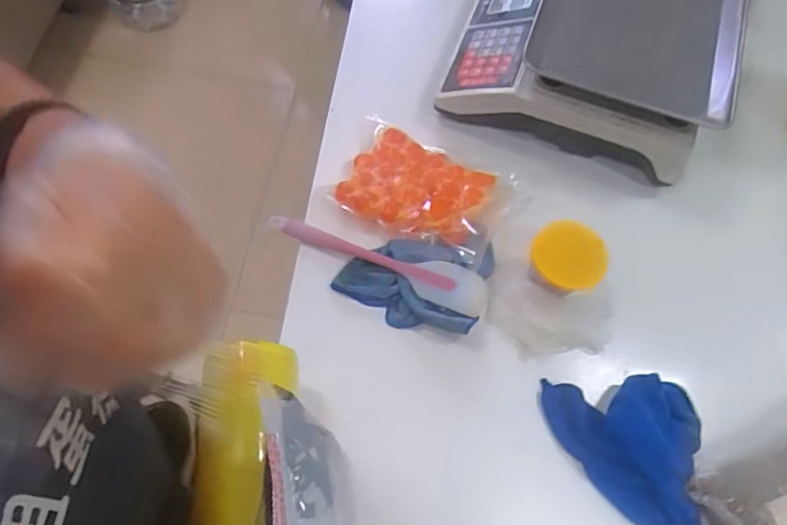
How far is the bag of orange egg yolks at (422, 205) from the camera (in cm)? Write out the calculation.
Edge pixels: (346, 169), (491, 238)
Physical size ≈ 18.6 cm
Size in pixels = sqrt((491 - 346)^2 + (238 - 169)^2) = 161 px
Focal length ≈ 530 px
Depth = focal length * physical size / size in pixels = 530 * 18.6 / 161 = 61.2 cm
